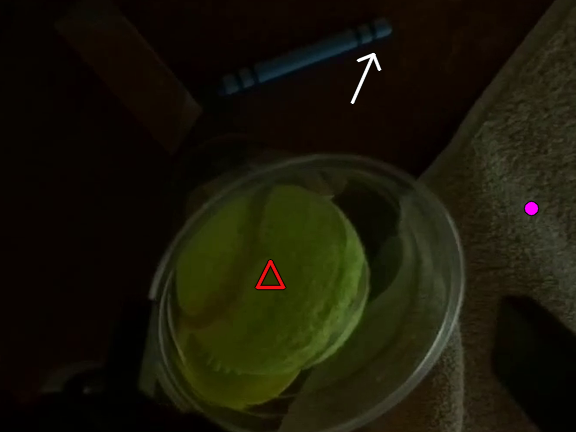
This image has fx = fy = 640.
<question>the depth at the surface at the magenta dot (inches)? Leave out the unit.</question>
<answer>12.8</answer>
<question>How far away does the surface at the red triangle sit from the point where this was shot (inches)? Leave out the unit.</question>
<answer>7.3</answer>
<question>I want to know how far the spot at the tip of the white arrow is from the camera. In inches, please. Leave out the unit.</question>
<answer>11.0</answer>
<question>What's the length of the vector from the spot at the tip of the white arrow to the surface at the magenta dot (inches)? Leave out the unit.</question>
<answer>4.5</answer>
